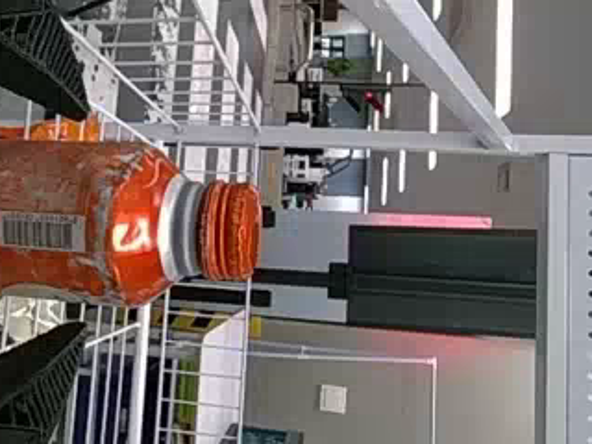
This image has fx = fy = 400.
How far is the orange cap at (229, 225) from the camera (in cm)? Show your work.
Physical size ≈ 3.5 cm
Edge pixels: (229, 184), (229, 280)
Apparent size = 280 − 184 = 96 px
Depth = focal length × physical size ÷ apparent size = 400 × 3.5 ÷ 96 = 14.6 cm
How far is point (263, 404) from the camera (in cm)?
198.0
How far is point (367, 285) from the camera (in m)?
1.212
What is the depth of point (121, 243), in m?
0.132
